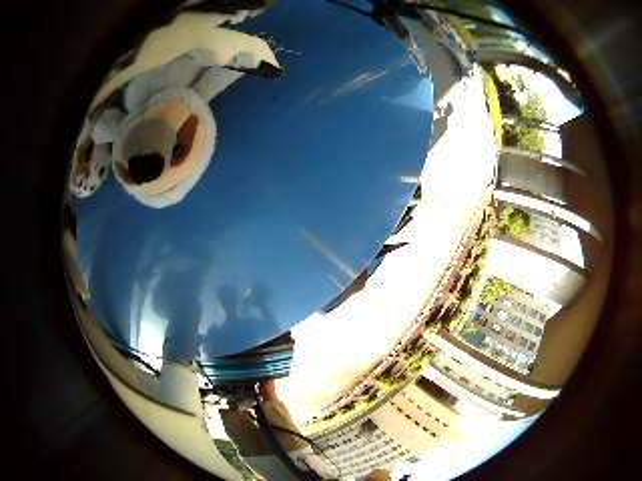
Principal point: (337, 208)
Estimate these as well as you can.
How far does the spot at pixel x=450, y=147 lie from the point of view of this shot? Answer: Estimated at 2.114m.
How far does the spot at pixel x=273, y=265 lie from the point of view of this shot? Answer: Estimated at 0.169m.
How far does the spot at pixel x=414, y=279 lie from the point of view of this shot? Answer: Estimated at 2.462m.
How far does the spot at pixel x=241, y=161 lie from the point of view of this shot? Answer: Estimated at 0.124m.
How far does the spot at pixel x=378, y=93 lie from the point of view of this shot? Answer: Estimated at 0.184m.
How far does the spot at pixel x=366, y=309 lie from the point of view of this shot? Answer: Estimated at 1.879m.
